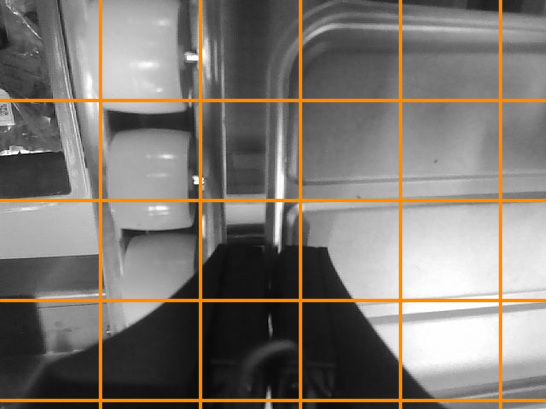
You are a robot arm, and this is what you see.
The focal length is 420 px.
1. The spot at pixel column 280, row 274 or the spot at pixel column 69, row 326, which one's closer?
The spot at pixel column 280, row 274.
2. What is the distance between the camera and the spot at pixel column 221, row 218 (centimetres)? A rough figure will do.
13 centimetres.
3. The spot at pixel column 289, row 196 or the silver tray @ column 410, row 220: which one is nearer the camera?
The spot at pixel column 289, row 196.
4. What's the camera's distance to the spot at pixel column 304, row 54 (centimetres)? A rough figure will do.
10 centimetres.
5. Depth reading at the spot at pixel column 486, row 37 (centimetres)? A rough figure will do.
11 centimetres.
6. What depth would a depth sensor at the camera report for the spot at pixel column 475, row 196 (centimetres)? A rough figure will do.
15 centimetres.
